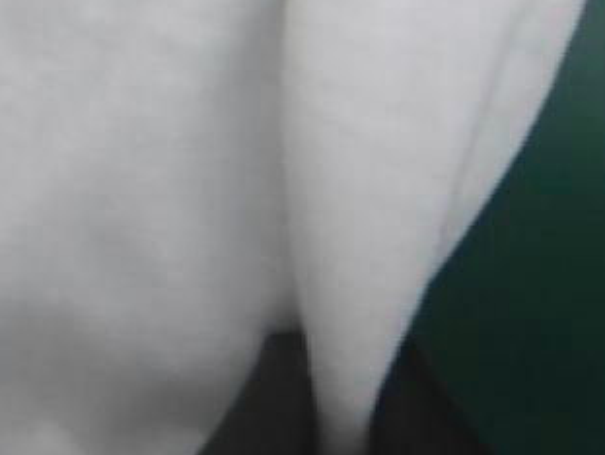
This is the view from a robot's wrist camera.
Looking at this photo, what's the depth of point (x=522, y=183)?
About 10.2 cm
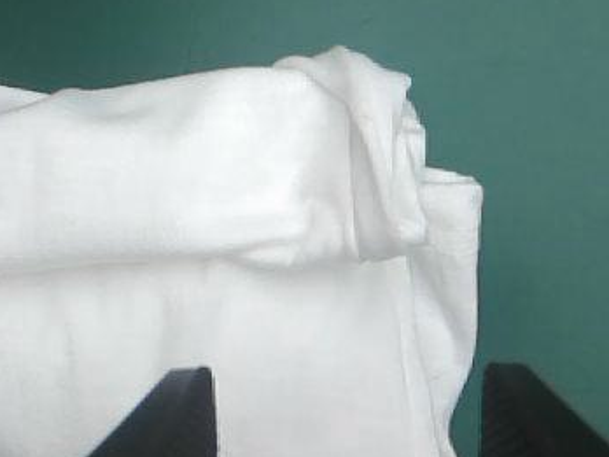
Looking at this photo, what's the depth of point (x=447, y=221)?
About 22.6 cm
